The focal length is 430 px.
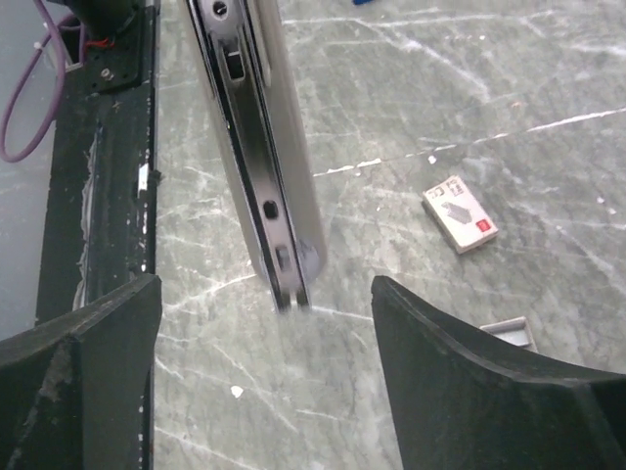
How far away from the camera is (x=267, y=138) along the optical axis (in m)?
0.134

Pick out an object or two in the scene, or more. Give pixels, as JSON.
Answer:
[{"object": "small open tray", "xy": [508, 334]}]

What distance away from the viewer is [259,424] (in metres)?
0.317

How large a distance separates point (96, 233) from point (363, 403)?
0.292m

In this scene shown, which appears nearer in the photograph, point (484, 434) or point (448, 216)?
point (484, 434)

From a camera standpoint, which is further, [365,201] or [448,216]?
[365,201]

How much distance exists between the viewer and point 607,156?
0.332 metres

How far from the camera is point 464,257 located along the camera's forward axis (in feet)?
1.080

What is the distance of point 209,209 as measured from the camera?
15.25 inches

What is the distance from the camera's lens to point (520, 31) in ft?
1.253

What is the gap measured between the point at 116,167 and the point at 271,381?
0.876 feet

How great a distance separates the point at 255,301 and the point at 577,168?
26.8 centimetres

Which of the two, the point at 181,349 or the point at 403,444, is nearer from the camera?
the point at 403,444

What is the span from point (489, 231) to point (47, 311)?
38.9 centimetres

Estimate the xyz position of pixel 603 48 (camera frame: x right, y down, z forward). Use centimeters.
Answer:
(23.6, -15.2, 36.2)

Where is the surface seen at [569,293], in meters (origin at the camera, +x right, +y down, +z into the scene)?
(0.177, 0.040, 0.307)

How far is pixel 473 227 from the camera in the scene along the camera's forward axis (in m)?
0.316

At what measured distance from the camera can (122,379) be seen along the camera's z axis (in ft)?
0.364
